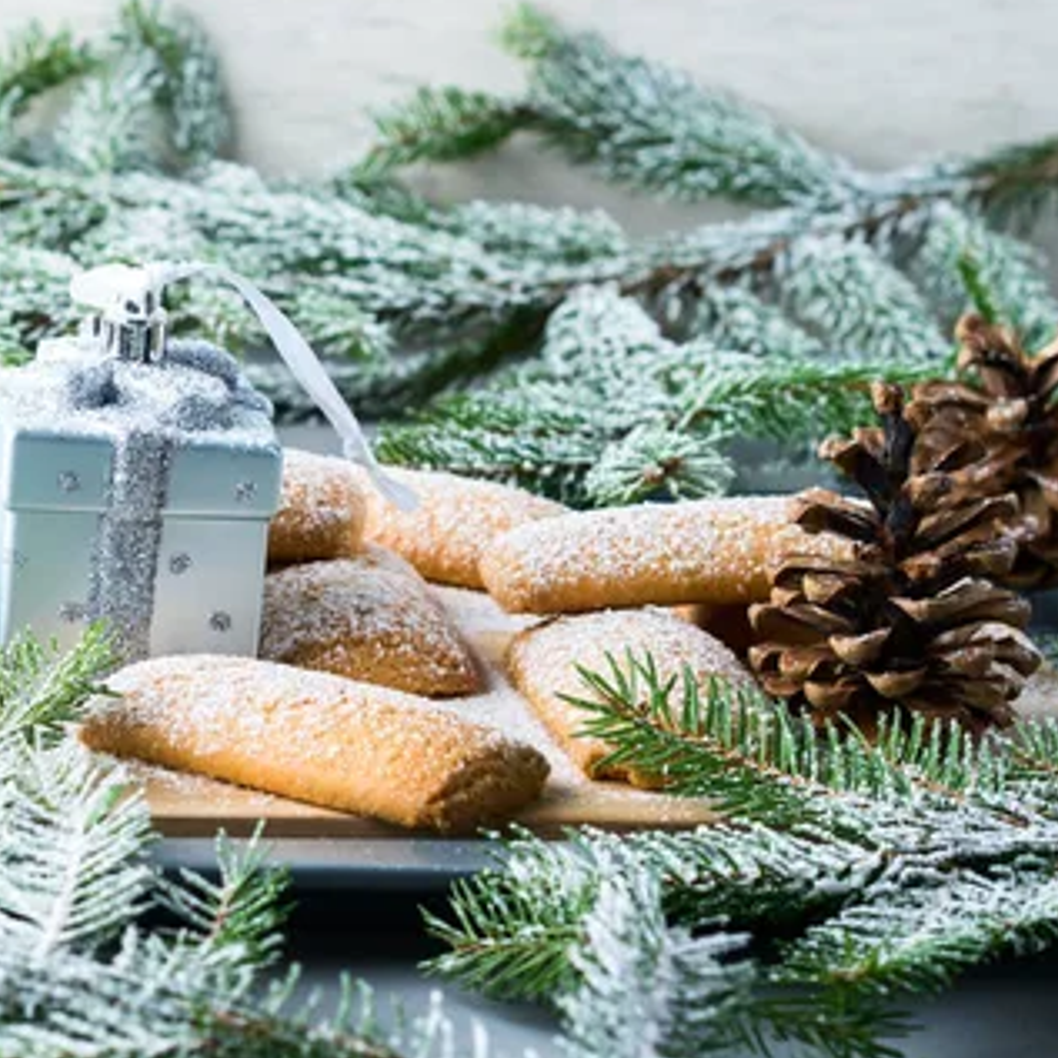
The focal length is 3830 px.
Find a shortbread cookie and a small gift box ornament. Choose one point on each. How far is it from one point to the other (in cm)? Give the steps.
Shortbread cookie: pixel (318, 742), depth: about 67.7 cm
Small gift box ornament: pixel (135, 478), depth: about 70.7 cm
Offset in the image plane: about 5.7 cm
Depth offset = 70.7 - 67.7 = 3.0 cm
Distance = sqrt(offset in the image plane^2 + depth offset^2) = sqrt(5.7^2 + 3.0^2) = 6.4 cm
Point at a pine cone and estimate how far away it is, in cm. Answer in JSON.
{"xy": [899, 589], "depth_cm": 71.4}
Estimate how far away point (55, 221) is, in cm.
99.7
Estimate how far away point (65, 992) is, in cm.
58.0
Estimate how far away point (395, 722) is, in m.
0.677
